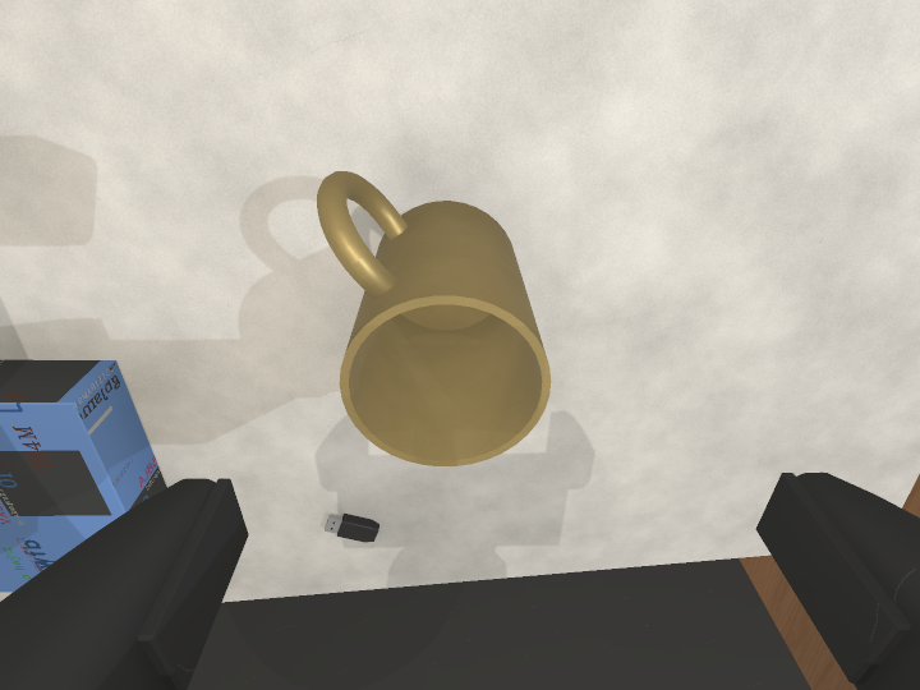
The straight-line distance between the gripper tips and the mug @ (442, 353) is 15.8 cm.
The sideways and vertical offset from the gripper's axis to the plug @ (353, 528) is 7.8 cm left and 21.0 cm down.
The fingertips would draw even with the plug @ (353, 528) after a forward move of 16.3 cm.
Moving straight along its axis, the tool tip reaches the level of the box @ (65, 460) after 13.2 cm.
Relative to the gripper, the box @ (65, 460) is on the left.
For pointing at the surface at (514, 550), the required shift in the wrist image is down.
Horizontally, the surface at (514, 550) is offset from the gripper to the right.
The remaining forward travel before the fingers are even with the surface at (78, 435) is 13.2 cm.
